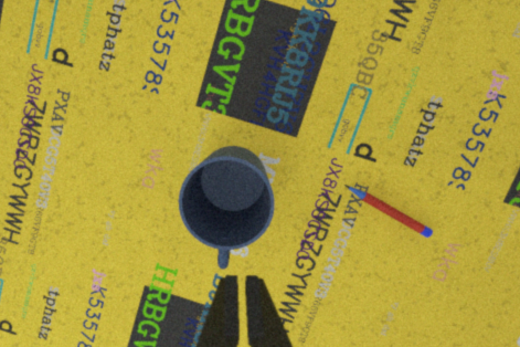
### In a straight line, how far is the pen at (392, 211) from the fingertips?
0.269 m

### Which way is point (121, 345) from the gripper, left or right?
Left

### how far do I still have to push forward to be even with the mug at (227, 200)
0.193 m

